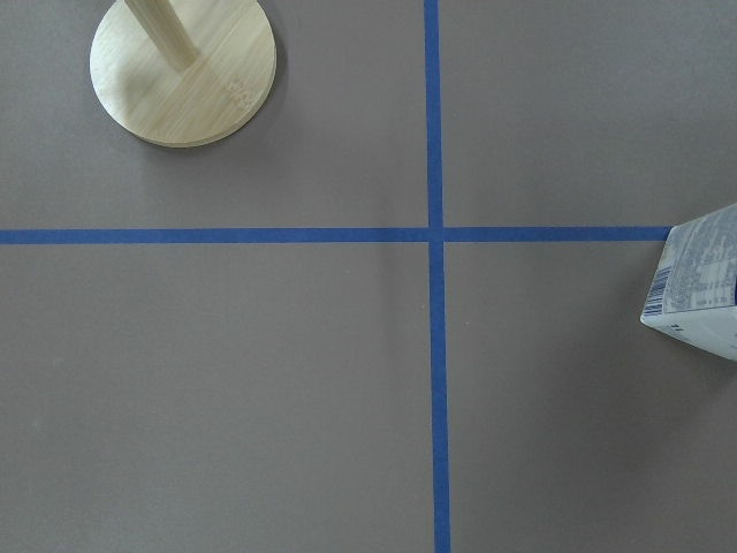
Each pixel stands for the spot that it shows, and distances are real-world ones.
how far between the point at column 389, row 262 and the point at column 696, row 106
about 24.1 cm
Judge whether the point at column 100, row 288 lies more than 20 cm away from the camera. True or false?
true
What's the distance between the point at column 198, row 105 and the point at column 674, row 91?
about 33.1 cm
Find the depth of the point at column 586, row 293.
about 35.8 cm
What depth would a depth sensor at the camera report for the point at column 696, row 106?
about 37.3 cm
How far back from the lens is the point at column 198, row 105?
about 36.6 cm
